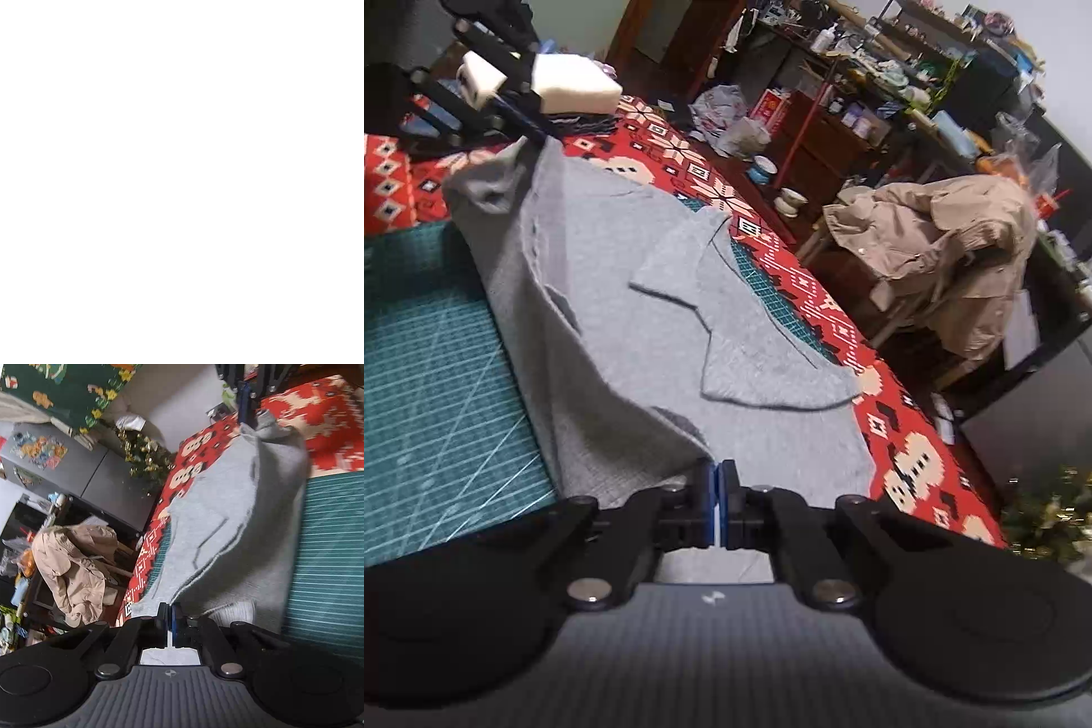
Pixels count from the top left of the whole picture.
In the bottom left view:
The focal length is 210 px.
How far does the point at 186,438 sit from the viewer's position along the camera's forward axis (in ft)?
4.53

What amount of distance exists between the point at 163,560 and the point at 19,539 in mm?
1522

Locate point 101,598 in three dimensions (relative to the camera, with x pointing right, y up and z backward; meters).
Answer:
(-0.381, -0.246, -0.911)

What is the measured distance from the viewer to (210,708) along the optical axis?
42 mm

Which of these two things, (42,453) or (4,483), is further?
(4,483)

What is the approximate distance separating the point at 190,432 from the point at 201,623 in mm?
1475

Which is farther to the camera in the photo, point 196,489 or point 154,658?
point 196,489

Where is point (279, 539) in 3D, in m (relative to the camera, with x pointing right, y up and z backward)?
(0.108, 0.008, -0.214)

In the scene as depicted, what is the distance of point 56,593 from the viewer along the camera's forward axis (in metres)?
0.99

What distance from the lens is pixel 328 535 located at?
0.644 ft

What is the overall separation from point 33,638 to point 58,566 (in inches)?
38.37

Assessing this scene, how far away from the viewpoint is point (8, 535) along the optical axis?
1334 mm

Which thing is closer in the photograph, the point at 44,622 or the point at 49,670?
the point at 49,670

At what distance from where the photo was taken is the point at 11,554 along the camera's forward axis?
1.18 metres

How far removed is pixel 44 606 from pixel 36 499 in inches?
40.12

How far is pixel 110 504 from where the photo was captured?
156.0 centimetres

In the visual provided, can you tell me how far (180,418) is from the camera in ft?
3.96
